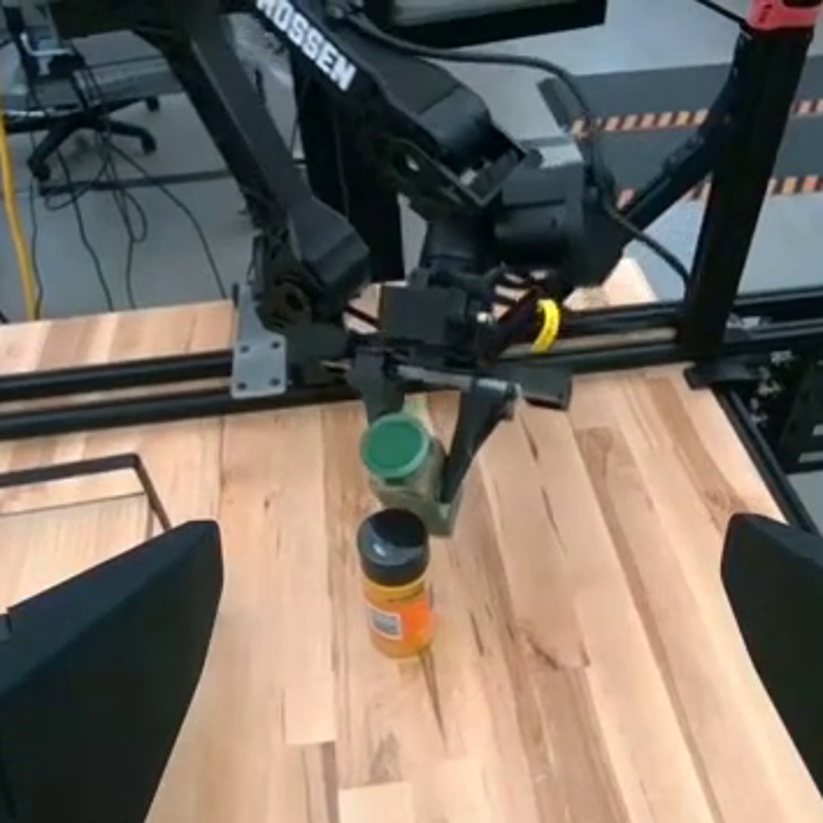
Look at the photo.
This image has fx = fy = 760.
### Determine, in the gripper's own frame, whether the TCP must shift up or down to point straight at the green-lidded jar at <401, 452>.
Down.

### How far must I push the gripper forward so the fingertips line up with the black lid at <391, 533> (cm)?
32.0 cm.

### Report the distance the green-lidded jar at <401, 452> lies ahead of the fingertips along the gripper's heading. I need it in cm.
34.6 cm.

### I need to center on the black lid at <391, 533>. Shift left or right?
Left.

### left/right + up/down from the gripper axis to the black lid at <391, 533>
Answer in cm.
2.3 cm to the left / 16.6 cm down.

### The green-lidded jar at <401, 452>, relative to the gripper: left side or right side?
Left.

